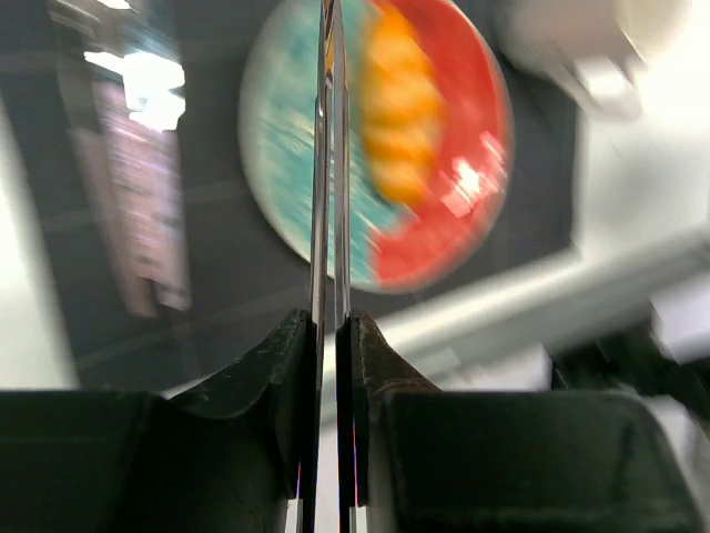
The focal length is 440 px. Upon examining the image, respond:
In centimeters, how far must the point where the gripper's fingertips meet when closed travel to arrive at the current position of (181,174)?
18.1

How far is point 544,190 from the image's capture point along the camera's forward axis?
0.422 metres

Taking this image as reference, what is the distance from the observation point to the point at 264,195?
30.5 centimetres

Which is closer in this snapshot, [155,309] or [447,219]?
[155,309]

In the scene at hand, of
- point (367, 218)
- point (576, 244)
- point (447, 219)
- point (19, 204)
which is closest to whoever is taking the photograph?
point (19, 204)

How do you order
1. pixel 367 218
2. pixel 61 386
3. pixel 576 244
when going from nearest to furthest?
pixel 61 386 → pixel 367 218 → pixel 576 244

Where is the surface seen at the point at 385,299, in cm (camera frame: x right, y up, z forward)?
(3.3, -2.4, 36.8)

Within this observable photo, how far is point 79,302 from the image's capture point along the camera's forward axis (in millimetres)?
270

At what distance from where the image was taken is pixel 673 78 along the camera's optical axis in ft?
1.553

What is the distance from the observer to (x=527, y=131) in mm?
396

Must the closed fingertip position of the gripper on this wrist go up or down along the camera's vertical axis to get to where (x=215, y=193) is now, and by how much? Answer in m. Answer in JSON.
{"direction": "up", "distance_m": 0.068}

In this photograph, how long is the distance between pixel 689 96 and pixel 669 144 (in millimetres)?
58

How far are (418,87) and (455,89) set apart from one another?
4.5cm

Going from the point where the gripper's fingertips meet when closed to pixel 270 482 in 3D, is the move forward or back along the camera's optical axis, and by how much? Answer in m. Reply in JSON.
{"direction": "back", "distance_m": 0.074}

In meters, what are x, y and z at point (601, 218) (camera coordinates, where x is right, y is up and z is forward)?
(0.278, 0.057, 0.470)

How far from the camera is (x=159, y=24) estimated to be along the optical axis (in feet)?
0.838

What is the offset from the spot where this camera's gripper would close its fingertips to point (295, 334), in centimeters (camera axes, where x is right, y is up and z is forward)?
(-0.8, 0.0, -3.2)

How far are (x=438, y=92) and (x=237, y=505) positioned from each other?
0.336m

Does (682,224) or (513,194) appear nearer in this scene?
(513,194)

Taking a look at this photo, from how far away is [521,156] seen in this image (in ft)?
1.313

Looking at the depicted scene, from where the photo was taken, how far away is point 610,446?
3.1 cm

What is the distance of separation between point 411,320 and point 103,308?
240 mm

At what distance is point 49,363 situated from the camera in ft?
0.889

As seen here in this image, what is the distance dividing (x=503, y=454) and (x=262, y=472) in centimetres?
4.9

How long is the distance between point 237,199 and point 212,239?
0.032 metres

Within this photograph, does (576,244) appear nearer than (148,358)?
No

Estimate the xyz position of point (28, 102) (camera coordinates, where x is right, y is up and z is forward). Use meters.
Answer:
(-0.175, 0.092, 0.237)
